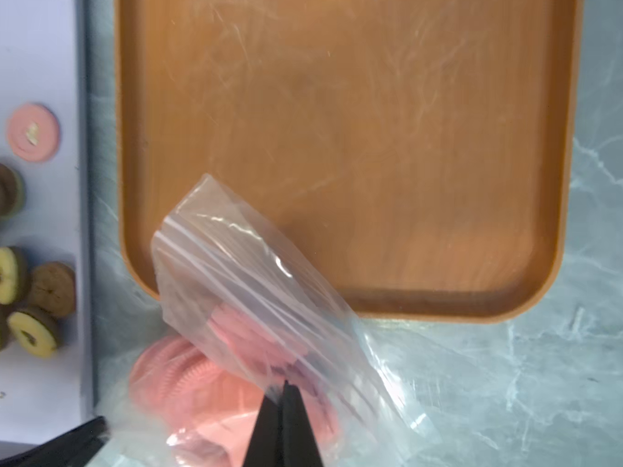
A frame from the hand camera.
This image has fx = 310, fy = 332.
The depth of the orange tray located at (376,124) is 16 centimetres.
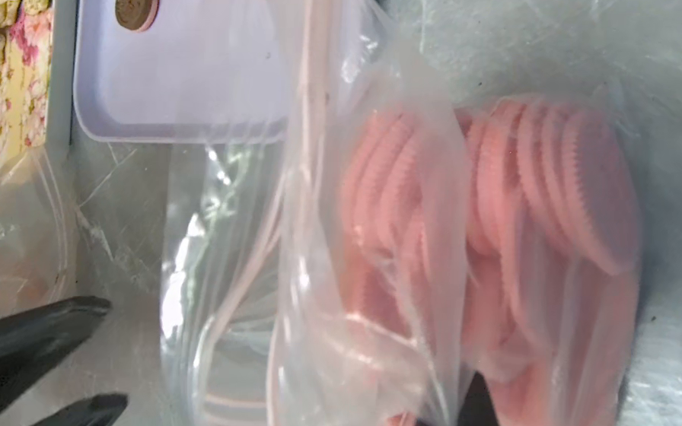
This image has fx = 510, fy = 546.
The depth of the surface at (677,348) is 15 centimetres.
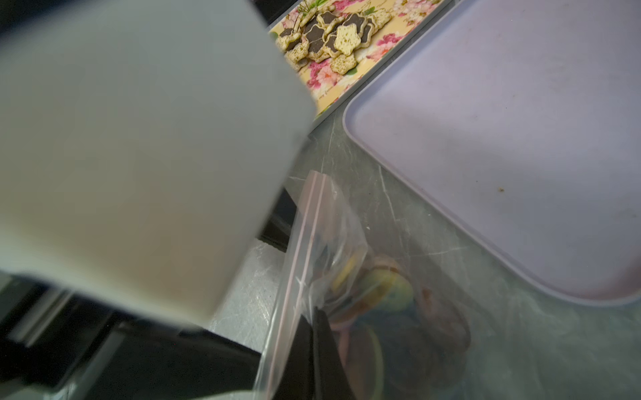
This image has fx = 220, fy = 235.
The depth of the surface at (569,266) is 13 centimetres.
